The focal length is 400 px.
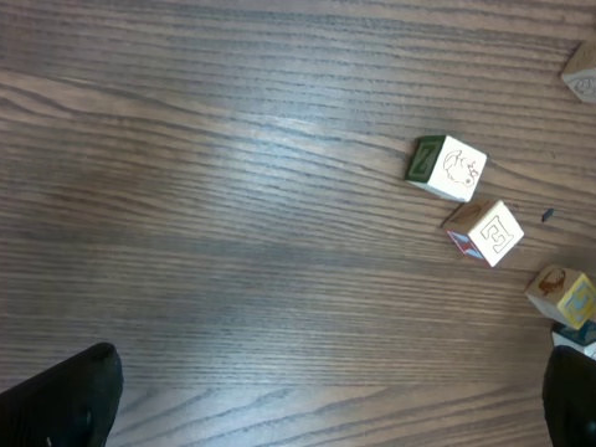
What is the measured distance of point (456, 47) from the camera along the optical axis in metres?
0.245

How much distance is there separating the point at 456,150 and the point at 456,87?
5.4 cm

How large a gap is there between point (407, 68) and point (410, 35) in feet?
0.064

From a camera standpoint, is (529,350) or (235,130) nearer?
(235,130)

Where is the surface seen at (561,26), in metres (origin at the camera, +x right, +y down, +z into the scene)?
(0.178, -0.133, 0.258)

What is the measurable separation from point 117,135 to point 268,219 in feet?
0.295

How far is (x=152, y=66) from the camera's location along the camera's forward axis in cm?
21.1

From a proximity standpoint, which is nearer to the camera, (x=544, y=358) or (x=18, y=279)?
(x=18, y=279)

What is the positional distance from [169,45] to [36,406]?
18.8cm

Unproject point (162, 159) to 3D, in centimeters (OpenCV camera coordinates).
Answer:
(-7.2, -3.4, 21.9)

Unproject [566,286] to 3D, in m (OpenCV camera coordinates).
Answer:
(0.183, 0.043, 0.260)

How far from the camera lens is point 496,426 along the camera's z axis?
300 mm

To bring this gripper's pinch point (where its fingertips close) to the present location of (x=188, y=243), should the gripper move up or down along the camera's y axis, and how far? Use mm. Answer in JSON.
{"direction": "up", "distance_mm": 23}

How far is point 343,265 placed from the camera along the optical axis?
0.251 metres

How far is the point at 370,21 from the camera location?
0.758 ft

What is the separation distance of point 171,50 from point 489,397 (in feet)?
1.038

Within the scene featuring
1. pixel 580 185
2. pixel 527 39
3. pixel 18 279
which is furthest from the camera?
pixel 580 185

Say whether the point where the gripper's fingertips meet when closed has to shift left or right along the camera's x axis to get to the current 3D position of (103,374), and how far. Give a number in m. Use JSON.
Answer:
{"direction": "left", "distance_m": 0.048}

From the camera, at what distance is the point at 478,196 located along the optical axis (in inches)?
10.41

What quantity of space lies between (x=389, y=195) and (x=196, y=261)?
0.122m

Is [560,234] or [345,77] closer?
[345,77]

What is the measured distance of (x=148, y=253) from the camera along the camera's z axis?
0.740 feet

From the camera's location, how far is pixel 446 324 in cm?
27.5

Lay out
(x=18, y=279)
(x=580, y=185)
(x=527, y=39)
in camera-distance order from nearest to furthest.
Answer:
(x=18, y=279) < (x=527, y=39) < (x=580, y=185)

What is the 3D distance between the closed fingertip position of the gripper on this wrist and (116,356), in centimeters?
4.8

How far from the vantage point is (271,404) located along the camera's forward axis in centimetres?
25.6

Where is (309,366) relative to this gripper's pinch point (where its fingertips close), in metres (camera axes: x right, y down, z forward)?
(0.002, 0.058, 0.163)
